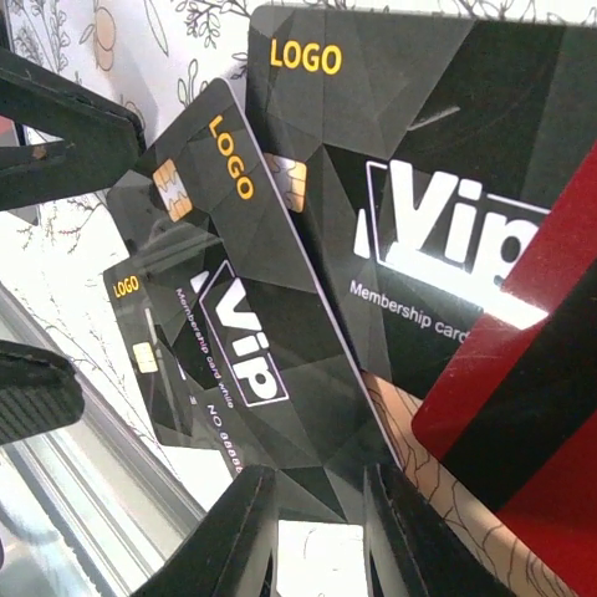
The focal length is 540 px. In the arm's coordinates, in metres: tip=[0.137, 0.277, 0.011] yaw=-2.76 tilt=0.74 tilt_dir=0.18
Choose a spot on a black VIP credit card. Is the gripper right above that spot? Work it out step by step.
Black VIP credit card: pixel (248, 376)
Where the gripper would land: (354, 475)
Offset right in the image ≈ -0.029 m
Offset up in the image ≈ 0.012 m
Image right, in the arm's axes = (cos(yaw), sin(yaw)) = (cos(-2.76), sin(-2.76)) = (-0.928, -0.372)
Image up, in the arm's axes = (-sin(yaw), cos(yaw)) = (0.372, -0.928)
Move = offset right × image right + offset up × image up = -0.029 × (-0.928, -0.372) + 0.012 × (0.372, -0.928) = (0.031, 0.000) m
Goal = tip + move = (0.137, 0.277) + (0.031, 0.000) = (0.168, 0.277) m
Distance to move = √(0.031² + 0.000²) = 0.031 m
Lined up (within 0.02 m)? 0.031 ≥ 0.02, so no
